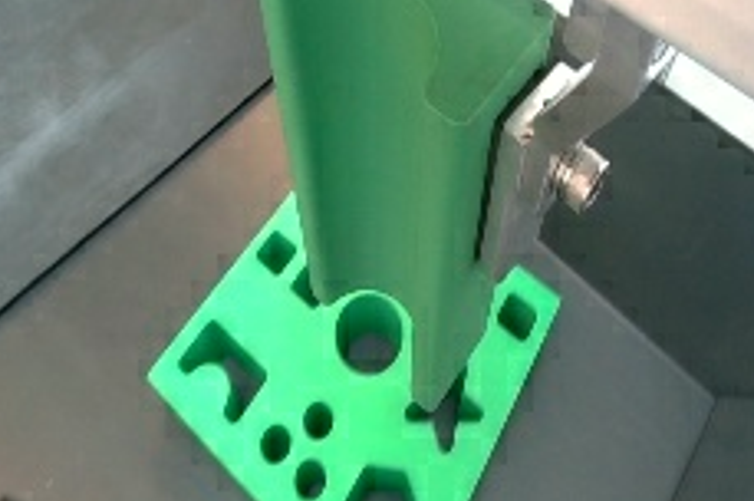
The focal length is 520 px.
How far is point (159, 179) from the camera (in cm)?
52.2
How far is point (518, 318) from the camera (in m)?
0.425
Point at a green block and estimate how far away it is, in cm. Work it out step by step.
Location: (274, 380)
Opposite edges: (181, 330), (482, 472)
Size in the image = sqrt((482 - 181)^2 + (472 - 330)^2) = 333 px
True size: about 23.9 cm
Depth = focal length * true size / size in the image = 520 * 23.9 / 333 = 37.3 cm
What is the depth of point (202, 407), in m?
0.371
